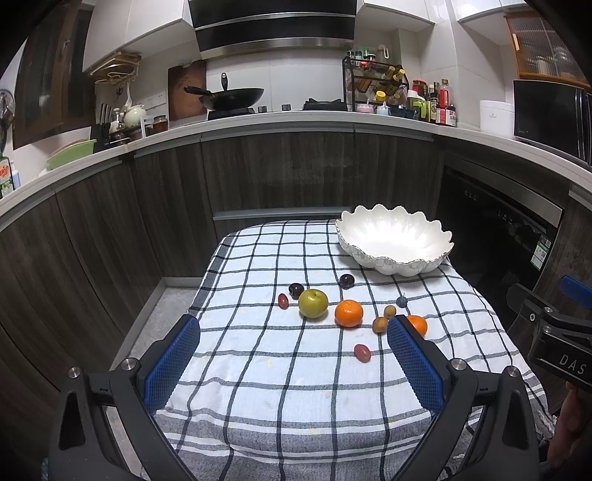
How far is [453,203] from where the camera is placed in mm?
731

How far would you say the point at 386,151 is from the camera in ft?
2.574

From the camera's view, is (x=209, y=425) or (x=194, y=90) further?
(x=194, y=90)

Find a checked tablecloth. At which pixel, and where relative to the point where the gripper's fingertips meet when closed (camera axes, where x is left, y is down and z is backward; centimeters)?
(296,377), offset (-0.5, 13.2, -13.7)

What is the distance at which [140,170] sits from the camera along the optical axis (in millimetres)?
801

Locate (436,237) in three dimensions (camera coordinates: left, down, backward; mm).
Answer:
(-360, -36, -489)

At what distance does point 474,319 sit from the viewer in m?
0.301

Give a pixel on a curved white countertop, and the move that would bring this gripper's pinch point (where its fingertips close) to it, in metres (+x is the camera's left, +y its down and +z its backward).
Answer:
(296, 122), offset (-0.012, -0.509, -0.608)

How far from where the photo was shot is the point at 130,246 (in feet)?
2.726

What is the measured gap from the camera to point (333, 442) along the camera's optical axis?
18.5cm

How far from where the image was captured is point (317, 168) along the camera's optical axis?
0.834 m

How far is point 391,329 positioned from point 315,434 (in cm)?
19.5

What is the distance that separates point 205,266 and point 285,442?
100.1 centimetres

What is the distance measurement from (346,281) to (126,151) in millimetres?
1008

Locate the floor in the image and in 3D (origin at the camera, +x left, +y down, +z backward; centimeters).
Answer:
(148, 326), at (71.6, 36.7, -91.6)

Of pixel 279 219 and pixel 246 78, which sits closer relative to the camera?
pixel 279 219

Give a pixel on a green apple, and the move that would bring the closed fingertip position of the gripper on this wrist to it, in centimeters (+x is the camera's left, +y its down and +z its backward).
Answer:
(313, 303), offset (-3.1, 4.6, -21.4)

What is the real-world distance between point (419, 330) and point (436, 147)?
85.4 centimetres

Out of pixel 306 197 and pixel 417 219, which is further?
pixel 306 197

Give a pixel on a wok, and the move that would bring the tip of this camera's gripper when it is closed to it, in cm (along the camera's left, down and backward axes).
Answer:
[229, 97], offset (28.5, -73.1, -69.4)

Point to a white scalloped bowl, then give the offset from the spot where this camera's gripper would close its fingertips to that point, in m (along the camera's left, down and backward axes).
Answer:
(395,244), offset (-0.263, -0.053, -0.414)

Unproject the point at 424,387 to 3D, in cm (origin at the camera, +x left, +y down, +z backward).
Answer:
(-5.0, 5.1, -6.4)

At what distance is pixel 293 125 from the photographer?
0.742 m
